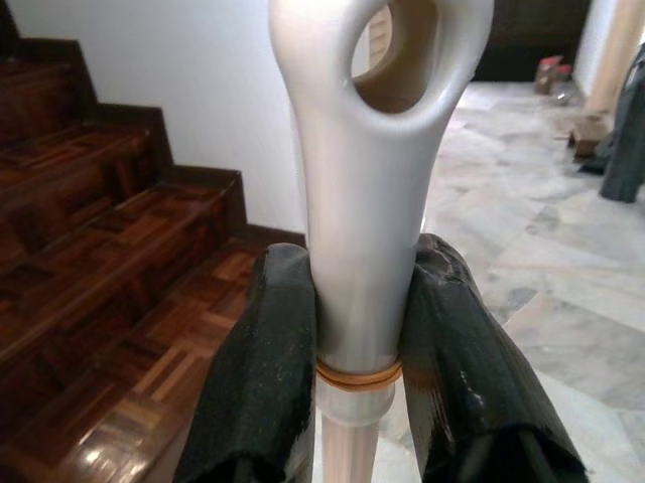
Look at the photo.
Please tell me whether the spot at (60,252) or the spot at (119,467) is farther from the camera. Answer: spot at (60,252)
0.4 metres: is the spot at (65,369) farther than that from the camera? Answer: yep
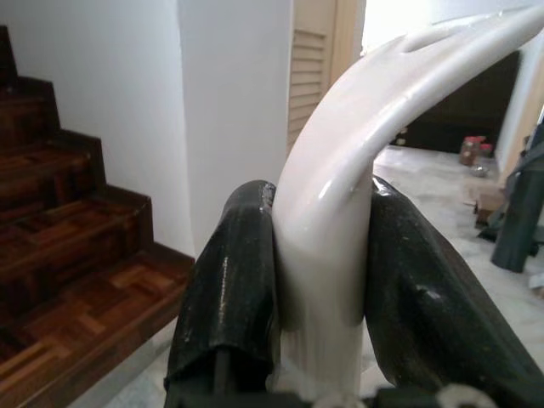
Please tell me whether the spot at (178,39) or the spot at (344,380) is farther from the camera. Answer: spot at (178,39)
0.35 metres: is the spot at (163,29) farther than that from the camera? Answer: yep
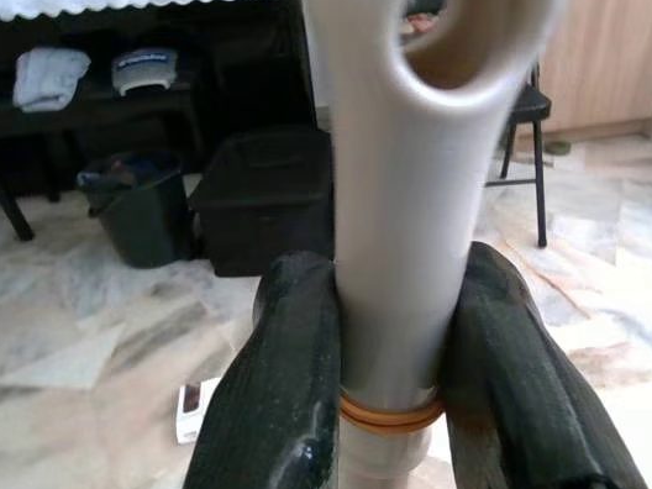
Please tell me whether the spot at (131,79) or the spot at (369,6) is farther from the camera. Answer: spot at (131,79)
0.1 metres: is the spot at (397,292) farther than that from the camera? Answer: nope
